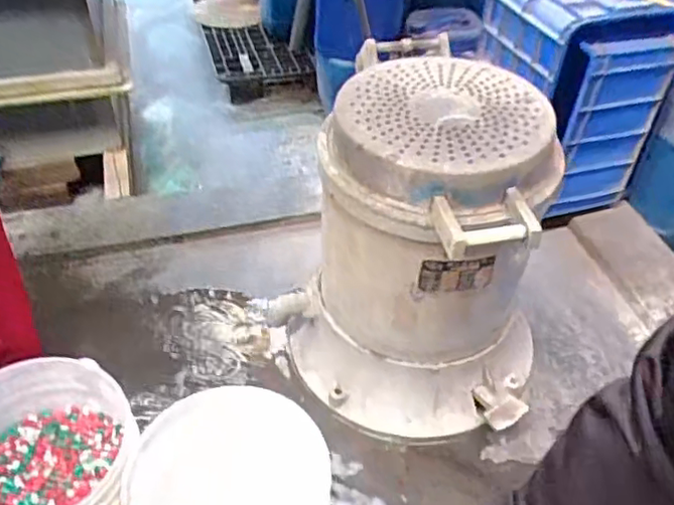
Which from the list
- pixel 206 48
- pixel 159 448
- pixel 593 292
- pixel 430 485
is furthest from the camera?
pixel 206 48

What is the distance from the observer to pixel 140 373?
1.585m

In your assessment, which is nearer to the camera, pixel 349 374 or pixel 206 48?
pixel 349 374

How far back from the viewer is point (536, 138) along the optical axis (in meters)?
1.142

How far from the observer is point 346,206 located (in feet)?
3.832

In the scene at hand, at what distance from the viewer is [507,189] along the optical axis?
1.115 metres

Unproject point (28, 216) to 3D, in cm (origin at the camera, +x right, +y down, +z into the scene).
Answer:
(-85.9, -10.0, 179.5)

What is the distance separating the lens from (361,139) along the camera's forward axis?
45.32 inches

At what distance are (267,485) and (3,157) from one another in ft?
5.066

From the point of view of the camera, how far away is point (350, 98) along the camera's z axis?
1.206 meters

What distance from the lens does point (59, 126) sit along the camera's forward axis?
1.989 metres

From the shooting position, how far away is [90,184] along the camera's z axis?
2202 mm

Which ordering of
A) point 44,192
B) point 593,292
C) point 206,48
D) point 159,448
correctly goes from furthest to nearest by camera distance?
1. point 206,48
2. point 44,192
3. point 593,292
4. point 159,448

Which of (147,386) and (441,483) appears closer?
(441,483)

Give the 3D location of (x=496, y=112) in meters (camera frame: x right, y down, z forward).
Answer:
(0.295, -0.260, 1.191)

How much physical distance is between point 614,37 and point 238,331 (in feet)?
3.917

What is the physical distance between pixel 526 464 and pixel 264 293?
834 millimetres

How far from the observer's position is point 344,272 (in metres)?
1.278

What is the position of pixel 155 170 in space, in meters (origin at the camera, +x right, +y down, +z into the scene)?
(-0.634, -0.287, 2.252)

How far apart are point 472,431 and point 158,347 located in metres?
0.795

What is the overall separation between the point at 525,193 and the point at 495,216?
7.6 centimetres

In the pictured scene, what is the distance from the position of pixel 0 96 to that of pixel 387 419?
144.1 cm
